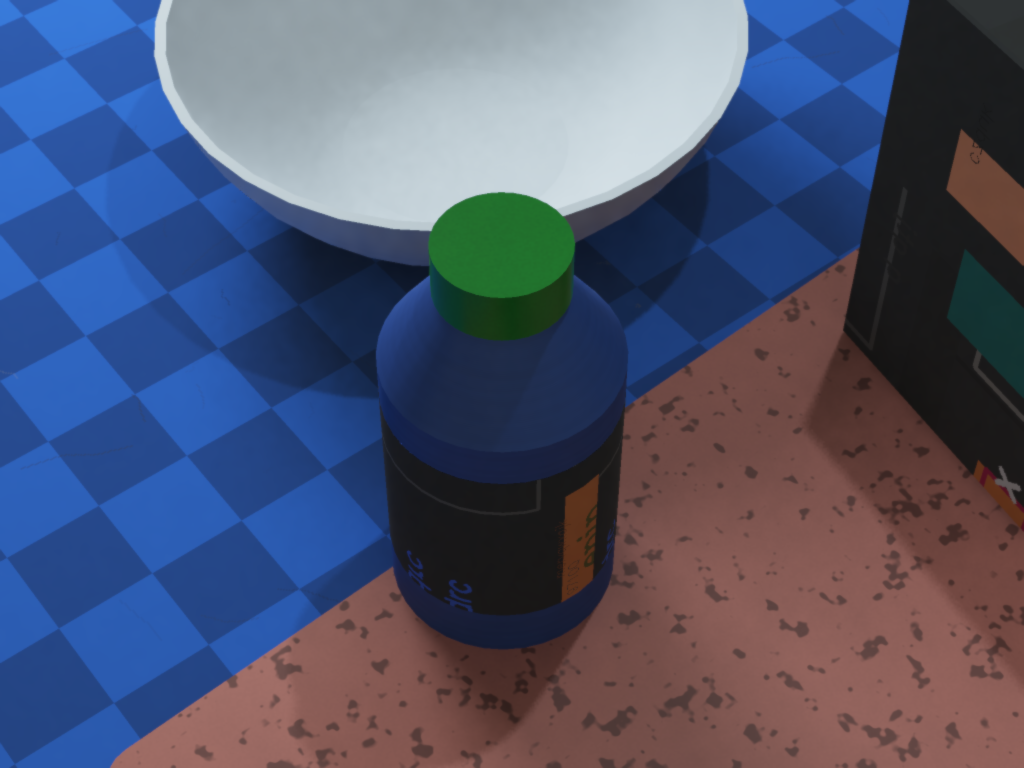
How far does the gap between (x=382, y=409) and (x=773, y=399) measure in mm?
132

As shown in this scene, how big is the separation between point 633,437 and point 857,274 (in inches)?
2.88

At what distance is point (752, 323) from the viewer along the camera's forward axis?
52.8 centimetres

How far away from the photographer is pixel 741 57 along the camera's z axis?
0.523 metres

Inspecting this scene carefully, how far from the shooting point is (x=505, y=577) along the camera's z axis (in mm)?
438

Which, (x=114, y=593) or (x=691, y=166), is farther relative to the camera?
(x=691, y=166)

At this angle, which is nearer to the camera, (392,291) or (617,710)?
(617,710)

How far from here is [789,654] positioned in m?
0.461

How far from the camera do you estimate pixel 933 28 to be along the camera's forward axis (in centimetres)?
43.4

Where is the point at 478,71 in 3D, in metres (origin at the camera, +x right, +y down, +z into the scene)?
(-0.010, -0.096, 0.590)

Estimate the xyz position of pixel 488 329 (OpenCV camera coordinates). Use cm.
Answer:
(-0.5, -1.1, 39.2)

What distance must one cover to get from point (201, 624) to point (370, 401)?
0.260ft

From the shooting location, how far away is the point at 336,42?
23.13 inches

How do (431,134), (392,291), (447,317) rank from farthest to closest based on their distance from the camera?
(431,134), (392,291), (447,317)

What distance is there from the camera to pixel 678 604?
0.470 meters

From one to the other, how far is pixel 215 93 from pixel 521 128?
0.091 m

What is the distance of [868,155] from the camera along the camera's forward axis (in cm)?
57.2
